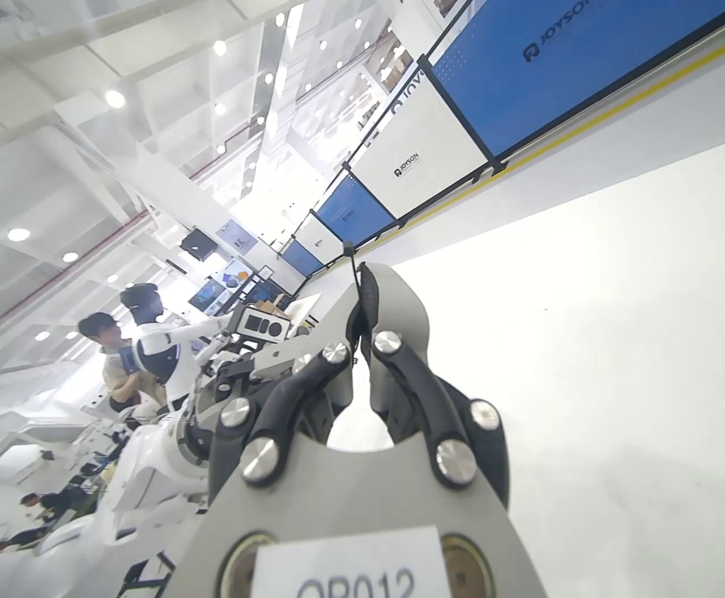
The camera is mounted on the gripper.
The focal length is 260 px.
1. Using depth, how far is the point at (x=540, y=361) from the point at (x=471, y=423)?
About 10.5 in apart.
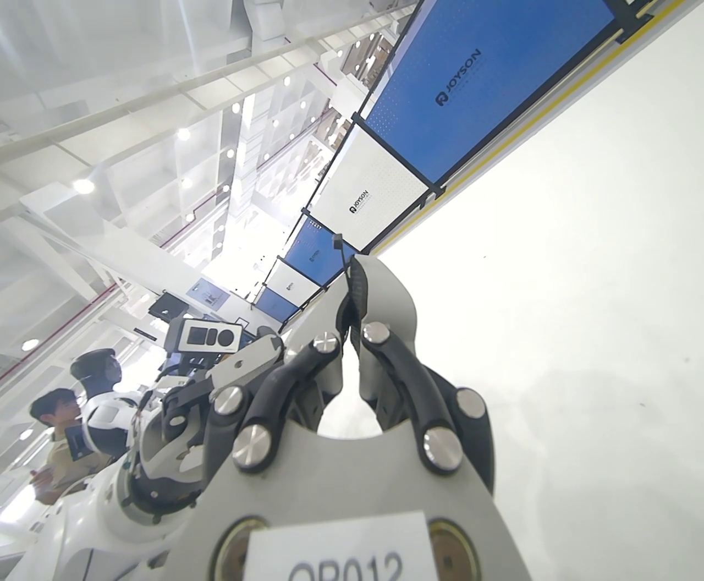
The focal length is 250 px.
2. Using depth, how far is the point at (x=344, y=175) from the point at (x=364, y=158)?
About 10.1 in apart.
